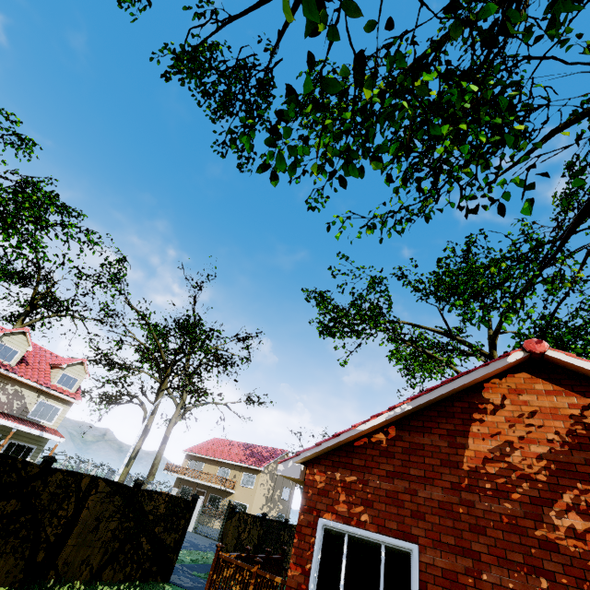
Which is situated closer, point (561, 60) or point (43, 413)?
point (561, 60)

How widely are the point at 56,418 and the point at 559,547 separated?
31.3 meters

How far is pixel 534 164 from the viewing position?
2078mm

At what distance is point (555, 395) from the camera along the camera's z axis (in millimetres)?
6039

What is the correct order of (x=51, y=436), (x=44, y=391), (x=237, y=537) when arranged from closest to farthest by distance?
(x=237, y=537), (x=51, y=436), (x=44, y=391)

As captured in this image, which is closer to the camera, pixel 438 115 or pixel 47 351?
pixel 438 115

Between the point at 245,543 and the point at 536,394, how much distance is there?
1465 centimetres

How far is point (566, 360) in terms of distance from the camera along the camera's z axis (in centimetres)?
608

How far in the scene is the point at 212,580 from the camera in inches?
262

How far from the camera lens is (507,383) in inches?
257

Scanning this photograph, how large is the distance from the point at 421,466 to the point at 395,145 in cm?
629

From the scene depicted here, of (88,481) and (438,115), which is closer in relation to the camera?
(438,115)

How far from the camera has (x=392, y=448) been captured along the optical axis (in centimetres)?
668

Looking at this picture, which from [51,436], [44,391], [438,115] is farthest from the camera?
[44,391]

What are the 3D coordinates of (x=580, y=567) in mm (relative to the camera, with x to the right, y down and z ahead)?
(4435, 4235, 4586)

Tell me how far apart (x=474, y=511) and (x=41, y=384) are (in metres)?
29.4

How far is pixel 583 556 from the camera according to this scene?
15.2 feet

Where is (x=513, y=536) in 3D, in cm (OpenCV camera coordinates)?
(376, 415, 508)

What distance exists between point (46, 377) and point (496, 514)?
101 feet

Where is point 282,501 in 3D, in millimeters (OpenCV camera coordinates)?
(-1668, 27734, 39531)

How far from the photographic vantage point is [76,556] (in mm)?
8133

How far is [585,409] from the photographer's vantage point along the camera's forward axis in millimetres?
5711

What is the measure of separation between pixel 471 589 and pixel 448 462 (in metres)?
1.88
